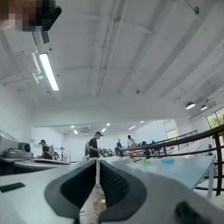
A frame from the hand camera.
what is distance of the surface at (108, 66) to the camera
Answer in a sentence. From where the picture was taken, the surface at (108, 66) is about 99 in away.
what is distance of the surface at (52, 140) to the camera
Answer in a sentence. From where the picture was taken, the surface at (52, 140) is about 169 in away.
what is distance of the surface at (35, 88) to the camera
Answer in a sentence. From where the picture was taken, the surface at (35, 88) is about 90 in away.
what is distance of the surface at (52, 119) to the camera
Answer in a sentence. From where the picture was taken, the surface at (52, 119) is about 113 in away.
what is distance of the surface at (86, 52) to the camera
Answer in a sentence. From where the picture was taken, the surface at (86, 52) is about 83 in away.
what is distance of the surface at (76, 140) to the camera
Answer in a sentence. From where the picture was taken, the surface at (76, 140) is about 200 in away.
